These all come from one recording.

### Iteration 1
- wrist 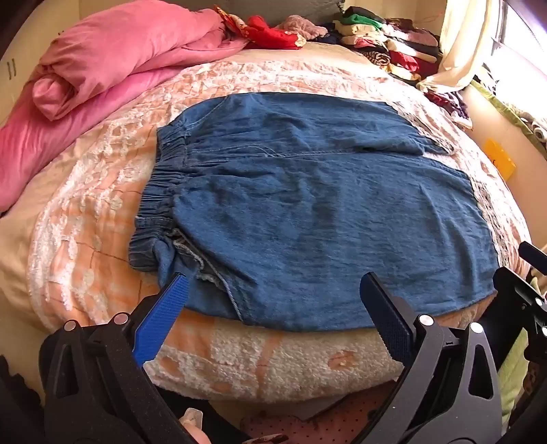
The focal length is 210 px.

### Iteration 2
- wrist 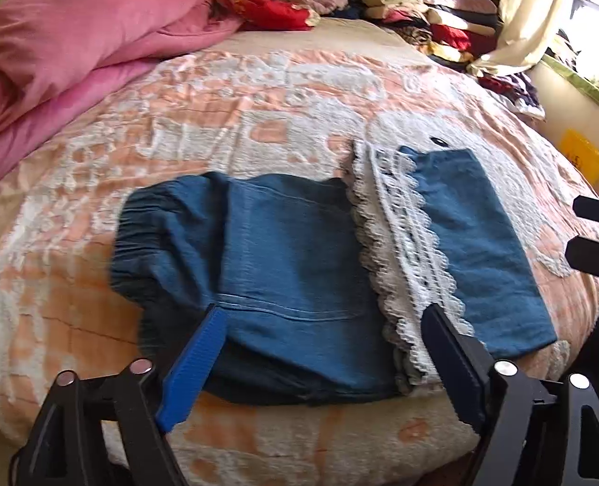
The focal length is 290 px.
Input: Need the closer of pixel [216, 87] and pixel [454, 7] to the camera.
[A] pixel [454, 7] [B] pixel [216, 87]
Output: B
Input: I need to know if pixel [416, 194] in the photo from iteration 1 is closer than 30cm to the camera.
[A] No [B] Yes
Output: B
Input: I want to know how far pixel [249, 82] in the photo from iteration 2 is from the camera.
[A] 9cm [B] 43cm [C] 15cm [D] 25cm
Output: B
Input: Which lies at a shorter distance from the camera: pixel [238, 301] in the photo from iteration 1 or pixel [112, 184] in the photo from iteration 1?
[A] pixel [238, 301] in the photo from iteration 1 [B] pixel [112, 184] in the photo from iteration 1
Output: A
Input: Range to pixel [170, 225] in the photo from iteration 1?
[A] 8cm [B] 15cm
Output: B
